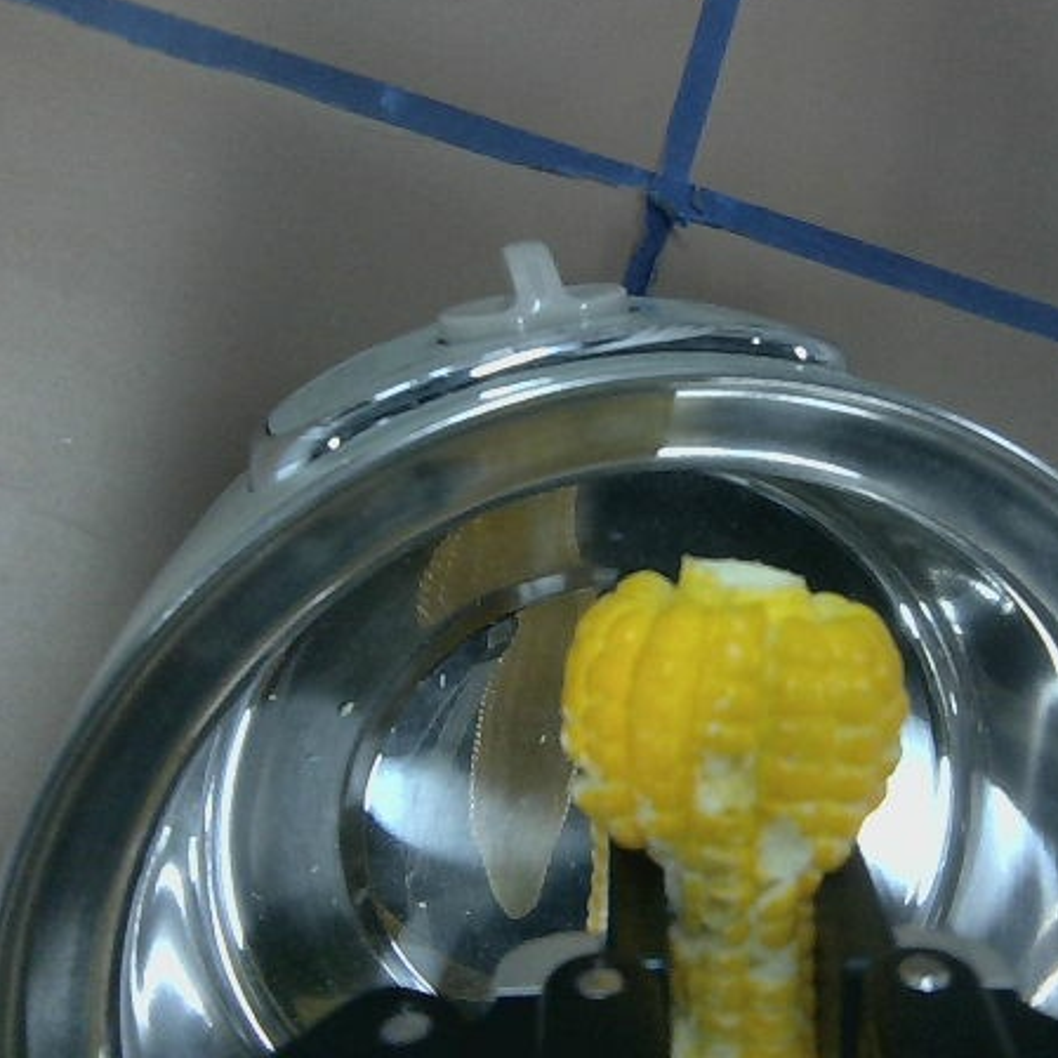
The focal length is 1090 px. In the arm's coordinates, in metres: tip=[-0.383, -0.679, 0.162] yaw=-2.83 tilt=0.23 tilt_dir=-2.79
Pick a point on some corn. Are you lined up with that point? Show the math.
Corn: at (734, 698)
Where the gripper would land: (560, 638)
Error right in the picture: about -0.004 m
Error up in the picture: about 0.034 m (measured parallel to the ground, though from here the point appears below the landing spot)
Picture right, in the arm's axes = (cos(yaw), sin(yaw)) = (cos(-2.83), sin(-2.83)) = (-0.952, -0.307)
Picture up, in the arm's axes = (-sin(yaw), cos(yaw)) = (0.307, -0.952)
Move = error right * picture right + error up * picture up = -0.004 * (-0.952, -0.307) + 0.034 * (0.307, -0.952) = (0.014, -0.031) m
New position = tip + move = (-0.383, -0.679) + (0.014, -0.031) = (-0.369, -0.710) m
Distance to move = sqrt(0.014^2 + (-0.031)^2) = 0.034 m
Lined up (within 0.02 m)? 0.034 >= 0.02, so no
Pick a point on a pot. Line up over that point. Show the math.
Pot: at (302, 809)
Where the gripper would land: (560, 638)
Error right in the picture: about -0.071 m
Error up in the picture: about -0.029 m
Picture right, in the arm's axes = (cos(yaw), sin(yaw)) = (cos(-2.83), sin(-2.83)) = (-0.952, -0.307)
Picture up, in the arm's axes = (-sin(yaw), cos(yaw)) = (0.307, -0.952)
Move = error right * picture right + error up * picture up = -0.071 * (-0.952, -0.307) + (-0.029) * (0.307, -0.952) = (0.059, 0.049) m
New position = tip + move = (-0.383, -0.679) + (0.059, 0.049) = (-0.324, -0.630) m
Distance to move = sqrt(0.059^2 + 0.049^2) = 0.077 m
Lined up before the move (within 0.02 m)? 0.077 >= 0.02, so no
